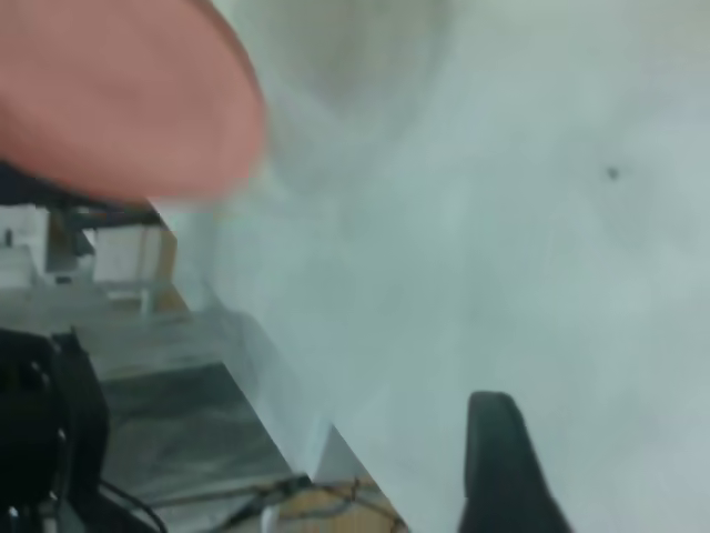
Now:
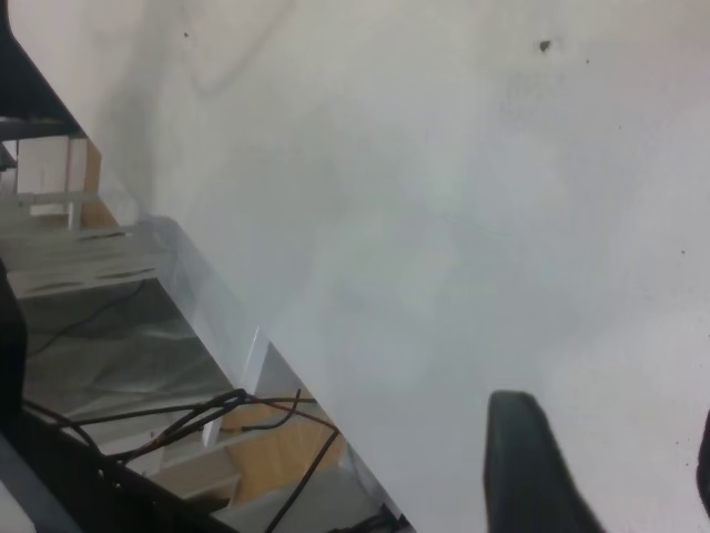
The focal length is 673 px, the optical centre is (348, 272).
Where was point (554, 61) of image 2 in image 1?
[620, 186]
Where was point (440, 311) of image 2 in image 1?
hidden
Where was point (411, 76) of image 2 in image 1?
[481, 192]
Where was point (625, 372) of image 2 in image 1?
[701, 487]
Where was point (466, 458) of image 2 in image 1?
out of view
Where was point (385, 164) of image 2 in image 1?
[456, 272]
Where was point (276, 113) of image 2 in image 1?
[352, 220]
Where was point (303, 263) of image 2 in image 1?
[374, 361]
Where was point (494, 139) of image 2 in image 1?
[563, 254]
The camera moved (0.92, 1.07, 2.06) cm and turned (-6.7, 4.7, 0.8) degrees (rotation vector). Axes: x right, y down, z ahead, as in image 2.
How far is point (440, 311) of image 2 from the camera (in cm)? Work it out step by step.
Same point in image 1: hidden, so can't triangulate
Depth ≈ 31.5 cm
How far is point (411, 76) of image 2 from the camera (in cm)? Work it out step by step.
Same point in image 1: (481, 192)
Lens distortion: small
With the camera's turn undone = (481, 192) rotated by (6.7, -4.7, -0.8) degrees = (425, 111)
Disparity in y = 111 - 76 = 35 px
Pixels from centre = 111 - 272 = -161 px
Depth = (focal length * move down - pixels from centre * move ahead) / disparity = (673 * 1.07 - (-161) * 2.06) / 35 = (720.11 - (-331.66)) / 35 = 1051.77 / 35 = 30.1 cm
